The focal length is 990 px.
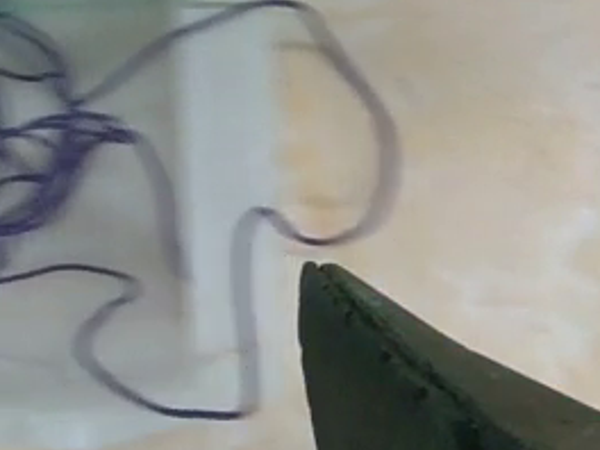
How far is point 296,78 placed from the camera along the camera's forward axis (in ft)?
0.947

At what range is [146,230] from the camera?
0.296 meters

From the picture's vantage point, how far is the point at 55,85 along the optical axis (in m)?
0.289

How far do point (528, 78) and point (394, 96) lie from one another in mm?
35

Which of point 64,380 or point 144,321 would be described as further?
point 144,321

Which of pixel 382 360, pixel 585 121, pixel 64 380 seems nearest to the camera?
pixel 382 360

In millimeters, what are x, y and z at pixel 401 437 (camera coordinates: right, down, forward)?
(10, 22, 110)

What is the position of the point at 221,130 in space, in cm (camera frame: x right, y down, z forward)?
(-2.1, -2.4, 25.3)

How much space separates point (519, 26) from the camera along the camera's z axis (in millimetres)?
280

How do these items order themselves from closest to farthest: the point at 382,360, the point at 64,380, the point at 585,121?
1. the point at 382,360
2. the point at 64,380
3. the point at 585,121

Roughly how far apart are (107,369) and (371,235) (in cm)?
8.5

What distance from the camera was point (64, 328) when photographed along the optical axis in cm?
29.7

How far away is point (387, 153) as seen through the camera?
29.0cm

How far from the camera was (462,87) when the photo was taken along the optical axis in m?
0.284

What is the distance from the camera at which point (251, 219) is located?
0.261 metres

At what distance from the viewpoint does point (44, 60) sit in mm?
287

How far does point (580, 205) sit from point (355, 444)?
0.579 feet

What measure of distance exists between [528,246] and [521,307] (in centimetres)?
1.7

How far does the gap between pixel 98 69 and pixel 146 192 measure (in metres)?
0.040

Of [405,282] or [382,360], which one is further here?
[405,282]

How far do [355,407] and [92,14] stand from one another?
0.624 ft

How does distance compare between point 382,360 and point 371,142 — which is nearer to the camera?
point 382,360

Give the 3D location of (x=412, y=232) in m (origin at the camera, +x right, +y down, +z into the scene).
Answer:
(0.030, 0.002, 0.293)
